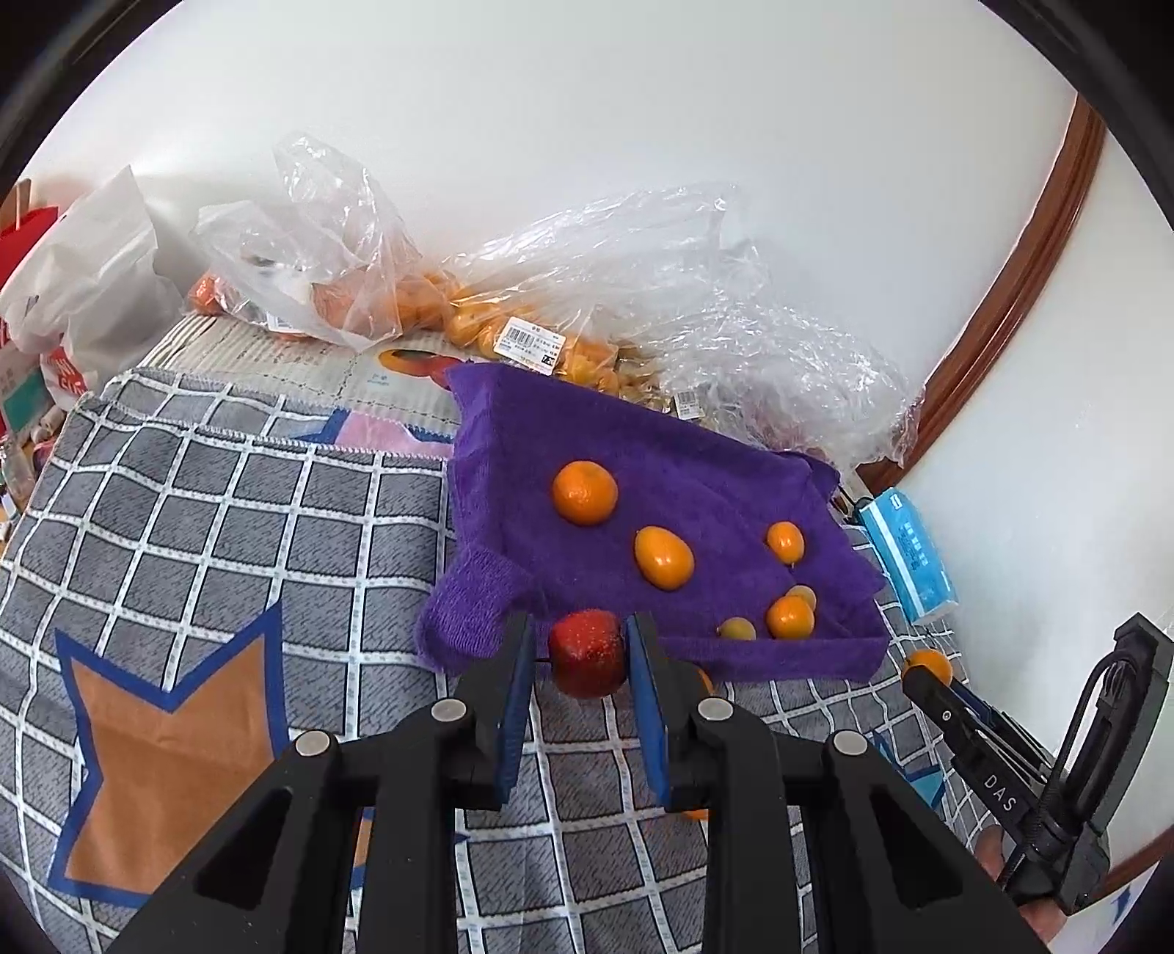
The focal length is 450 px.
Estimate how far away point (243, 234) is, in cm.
16.8
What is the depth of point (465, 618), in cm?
17.4
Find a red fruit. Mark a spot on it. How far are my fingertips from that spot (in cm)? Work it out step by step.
Where the fingertips would meet: pixel (578, 627), depth ≈ 13.1 cm
Red fruit: pixel (588, 652), depth ≈ 10.7 cm
Forward = object depth - fingertip depth = 10.7 - 13.1 = -2.4 cm
Right of the fingertips ≈ 0.2 cm
Down from the fingertips ≈ 0.0 cm
Total distance = sqrt(forward^2 + right^2 + down^2) = sqrt((-2.4)^2 + 0.2^2 + 0.0^2) = 2.4 cm
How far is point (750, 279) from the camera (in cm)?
41.1
